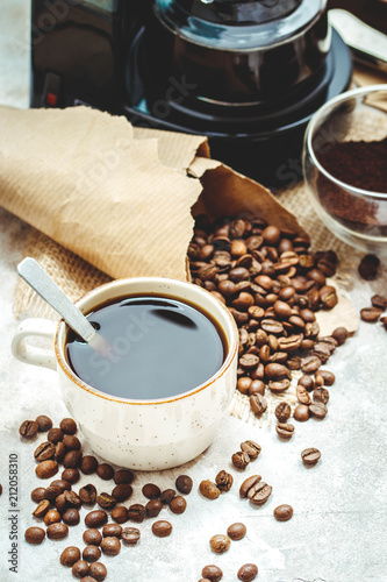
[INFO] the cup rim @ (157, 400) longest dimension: 3.4 inches.
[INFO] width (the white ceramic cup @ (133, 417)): 3.7 inches.
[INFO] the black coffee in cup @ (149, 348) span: 3.1 inches.
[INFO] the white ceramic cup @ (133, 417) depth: 20.3 inches.
